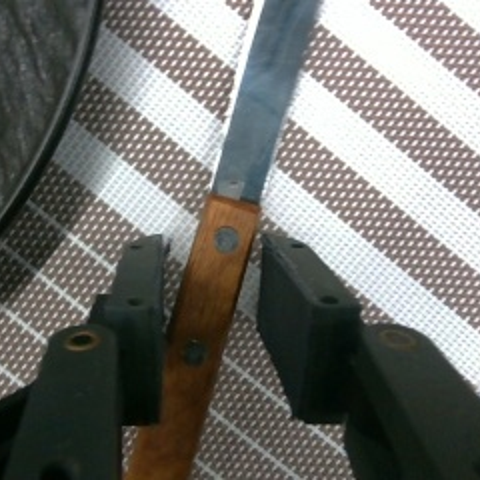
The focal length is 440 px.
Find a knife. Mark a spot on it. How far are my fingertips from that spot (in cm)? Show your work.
Where the fingertips would meet: pixel (215, 269), depth ≈ 11.4 cm
Knife: pixel (209, 293), depth ≈ 9.1 cm
Forward = object depth − fingertip depth = 9.1 − 11.4 = -2.3 cm
Right of the fingertips ≈ -0.3 cm
Down from the fingertips ≈ 0.4 cm
Total distance = √(forward² + right² + down²) = √((-2.3)² + (-0.3)² + 0.4²) = 2.4 cm
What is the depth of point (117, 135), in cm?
11.2
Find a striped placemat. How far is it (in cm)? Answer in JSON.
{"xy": [435, 179], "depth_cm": 11.2}
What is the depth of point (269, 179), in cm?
11.2
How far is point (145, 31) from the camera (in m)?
0.110
